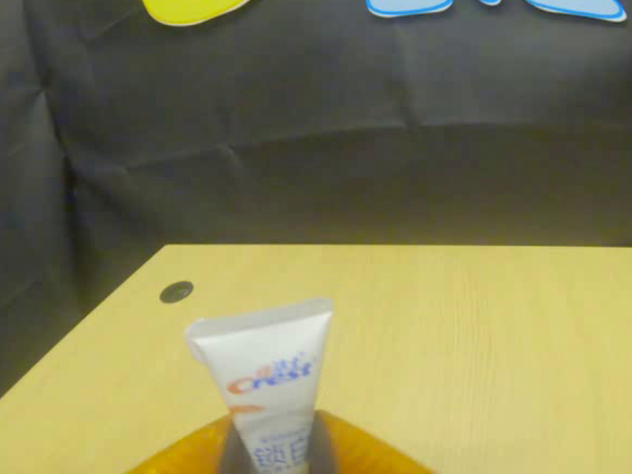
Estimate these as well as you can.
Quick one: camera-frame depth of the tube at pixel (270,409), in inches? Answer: 3.6 in
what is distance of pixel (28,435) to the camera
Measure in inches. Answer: 9.0 in
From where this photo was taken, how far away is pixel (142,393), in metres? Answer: 0.294 m
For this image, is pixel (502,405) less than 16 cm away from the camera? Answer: No
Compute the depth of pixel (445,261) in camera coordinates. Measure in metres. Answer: 0.447 m
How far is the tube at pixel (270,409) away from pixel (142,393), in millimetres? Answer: 288 mm
